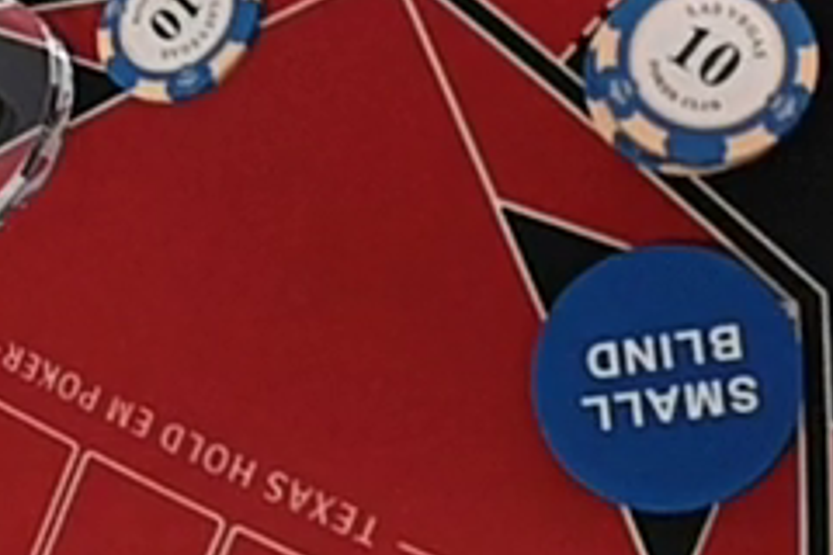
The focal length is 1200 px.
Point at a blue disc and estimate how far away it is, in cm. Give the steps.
Pixel: (671, 352)
Edges: (532, 379), (803, 379)
Size in the image = 803 - 532 = 271 px
Real size ≈ 4.8 cm
Depth = focal length * real size / size in the image = 1200 * 4.8 / 271 = 21.3 cm
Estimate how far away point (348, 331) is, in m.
0.231
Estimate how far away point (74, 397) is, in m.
0.242
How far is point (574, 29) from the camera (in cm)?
23.4
